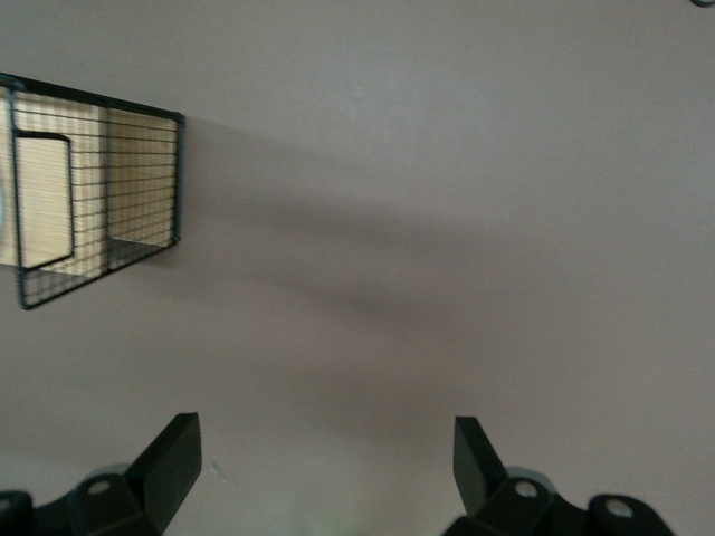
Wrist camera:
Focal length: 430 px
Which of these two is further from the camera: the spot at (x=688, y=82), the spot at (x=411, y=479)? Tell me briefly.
Looks like the spot at (x=411, y=479).
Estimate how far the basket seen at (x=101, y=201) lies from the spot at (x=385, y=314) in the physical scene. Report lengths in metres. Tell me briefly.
That's roughly 0.339m.
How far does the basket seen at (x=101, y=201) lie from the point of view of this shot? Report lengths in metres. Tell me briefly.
Maybe 0.377m.
